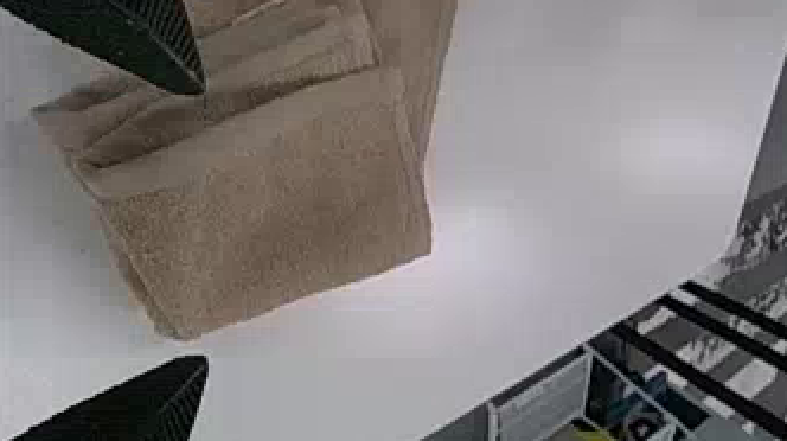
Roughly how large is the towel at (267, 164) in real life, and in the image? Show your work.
Actual size ≈ 16.9 cm
Endpoints: (107, 237), (404, 102)
Size in the image = √((404 - 107)² + (237 - 102)²) = 326 px
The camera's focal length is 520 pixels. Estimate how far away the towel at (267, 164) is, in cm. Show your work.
Distance from the camera = focal length · actual size / size in the image = 520 · 16.9 / 326 = 27.0 cm
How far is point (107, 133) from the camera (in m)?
0.23
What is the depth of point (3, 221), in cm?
24.1
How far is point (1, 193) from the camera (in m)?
0.24
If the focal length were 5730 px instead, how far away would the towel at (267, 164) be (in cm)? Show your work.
Distance from the camera = focal length · actual size / size in the image = 5730 · 16.9 / 326 = 297.0 cm
